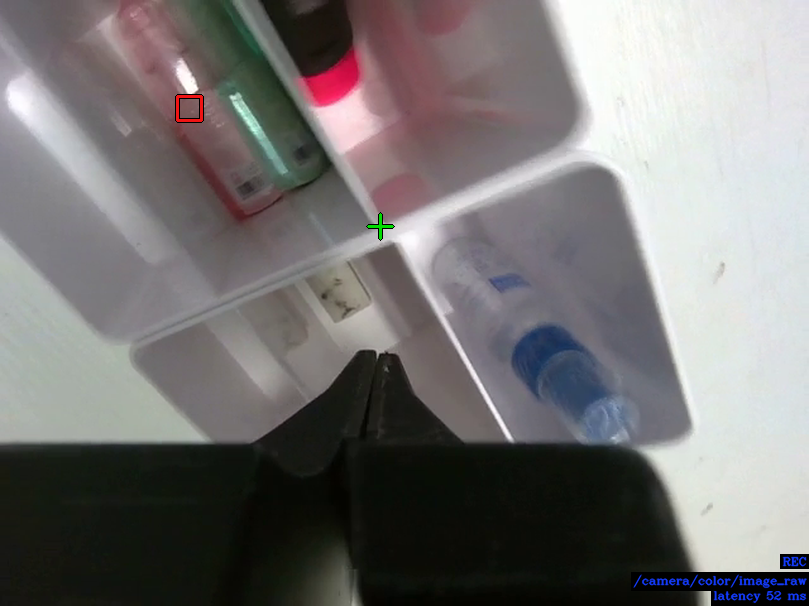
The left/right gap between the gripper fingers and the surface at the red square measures 73 mm to the left.
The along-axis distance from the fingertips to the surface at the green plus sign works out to 11 mm.
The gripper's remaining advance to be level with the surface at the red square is 96 mm.
